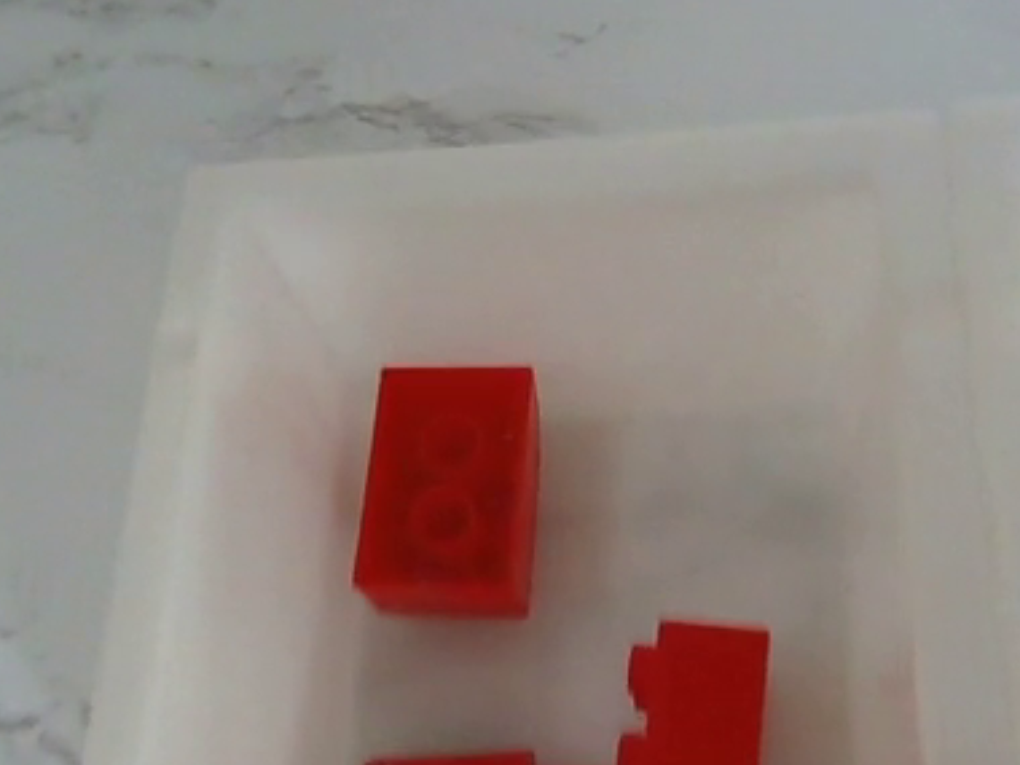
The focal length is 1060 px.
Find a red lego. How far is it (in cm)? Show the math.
Position in the image: (449, 487)
Edge pixels: (365, 484), (534, 495)
Apparent size = sqrt((534 - 365)**2 + (495 - 484)**2) = 169 px
Physical size ~ 3.3 cm
Depth = focal length * physical size / apparent size = 1060 * 3.3 / 169 = 20.7 cm
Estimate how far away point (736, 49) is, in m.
0.263
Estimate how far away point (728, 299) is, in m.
0.185
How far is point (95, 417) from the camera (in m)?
0.256
